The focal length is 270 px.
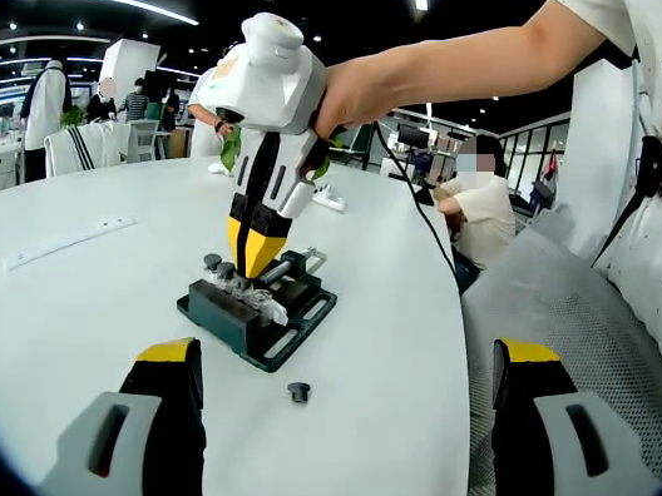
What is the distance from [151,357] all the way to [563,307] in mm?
354

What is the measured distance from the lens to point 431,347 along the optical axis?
0.922ft

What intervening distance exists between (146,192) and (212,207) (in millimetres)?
218

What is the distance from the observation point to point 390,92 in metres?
0.18

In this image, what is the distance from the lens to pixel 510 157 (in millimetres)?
4311

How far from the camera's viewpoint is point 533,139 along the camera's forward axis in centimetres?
343.9

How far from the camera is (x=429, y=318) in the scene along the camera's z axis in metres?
0.34

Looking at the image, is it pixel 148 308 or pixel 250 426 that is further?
pixel 148 308

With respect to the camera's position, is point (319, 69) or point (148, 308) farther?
point (148, 308)

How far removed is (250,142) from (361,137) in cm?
181.3

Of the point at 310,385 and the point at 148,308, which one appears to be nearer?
the point at 310,385

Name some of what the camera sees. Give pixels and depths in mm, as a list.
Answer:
- stopper [297, 393]: 187 mm
- vise [256, 304]: 227 mm

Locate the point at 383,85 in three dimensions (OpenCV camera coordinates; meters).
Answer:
(0.040, -0.127, 0.177)

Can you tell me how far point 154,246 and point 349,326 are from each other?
12.47 inches

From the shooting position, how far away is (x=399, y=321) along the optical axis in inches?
12.73

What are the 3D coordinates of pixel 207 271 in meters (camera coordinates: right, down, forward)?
(-0.123, 0.024, 0.244)

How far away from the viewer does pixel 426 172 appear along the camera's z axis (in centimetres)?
426.6

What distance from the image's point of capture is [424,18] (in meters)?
2.19
